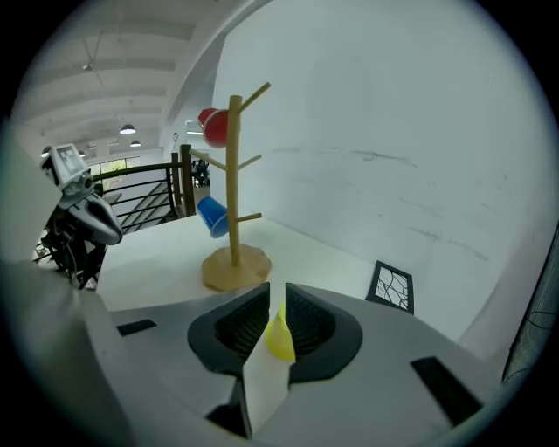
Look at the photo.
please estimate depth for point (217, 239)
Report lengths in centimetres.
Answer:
Roughly 39.5 centimetres.
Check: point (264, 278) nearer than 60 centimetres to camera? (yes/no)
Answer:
yes
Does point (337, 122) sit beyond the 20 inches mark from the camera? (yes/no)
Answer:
no
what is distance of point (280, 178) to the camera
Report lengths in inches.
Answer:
Maybe 19.1 inches.
